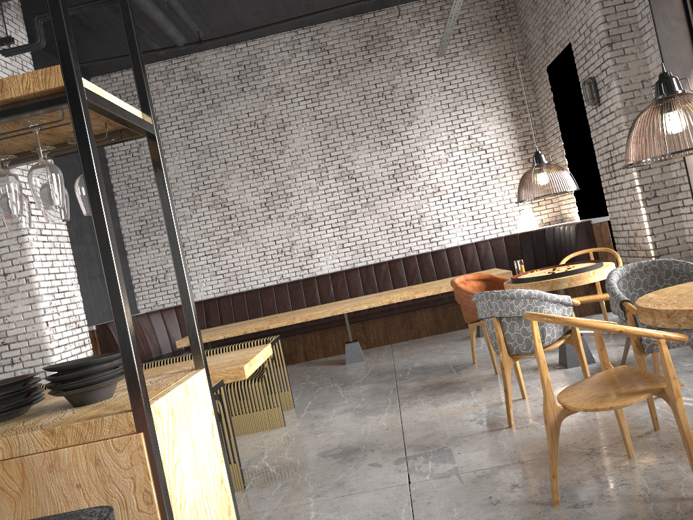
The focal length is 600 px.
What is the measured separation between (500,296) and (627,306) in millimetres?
786

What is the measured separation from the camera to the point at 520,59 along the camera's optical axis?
928 cm

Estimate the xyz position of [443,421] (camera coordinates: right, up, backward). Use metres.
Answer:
(0.71, -1.28, -4.41)

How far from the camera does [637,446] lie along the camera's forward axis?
3248 mm

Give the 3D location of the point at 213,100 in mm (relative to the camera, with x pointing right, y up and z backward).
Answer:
(-2113, 2337, -9532)

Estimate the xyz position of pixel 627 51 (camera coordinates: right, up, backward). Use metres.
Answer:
(2.66, 1.86, -5.68)

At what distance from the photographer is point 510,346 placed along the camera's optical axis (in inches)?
158

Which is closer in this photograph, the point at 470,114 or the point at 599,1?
the point at 599,1

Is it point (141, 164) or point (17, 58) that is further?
point (141, 164)

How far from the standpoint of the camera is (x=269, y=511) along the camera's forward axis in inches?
135

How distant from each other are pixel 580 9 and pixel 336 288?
4.85 metres

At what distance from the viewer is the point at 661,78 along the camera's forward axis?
9.32ft

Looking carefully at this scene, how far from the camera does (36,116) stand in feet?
6.19

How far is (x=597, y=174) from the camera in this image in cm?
846

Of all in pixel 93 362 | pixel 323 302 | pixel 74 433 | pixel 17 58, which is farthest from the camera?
pixel 323 302

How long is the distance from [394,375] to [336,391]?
64 cm

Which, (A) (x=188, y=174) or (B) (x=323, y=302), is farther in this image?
(A) (x=188, y=174)

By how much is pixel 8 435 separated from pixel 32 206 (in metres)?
5.12

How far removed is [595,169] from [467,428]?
5.61 metres

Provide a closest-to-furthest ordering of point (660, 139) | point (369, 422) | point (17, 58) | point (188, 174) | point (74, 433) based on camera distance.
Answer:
1. point (74, 433)
2. point (369, 422)
3. point (17, 58)
4. point (188, 174)
5. point (660, 139)

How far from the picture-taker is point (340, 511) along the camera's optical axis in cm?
323

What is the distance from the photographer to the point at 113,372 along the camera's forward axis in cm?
197

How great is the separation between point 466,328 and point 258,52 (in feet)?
17.5
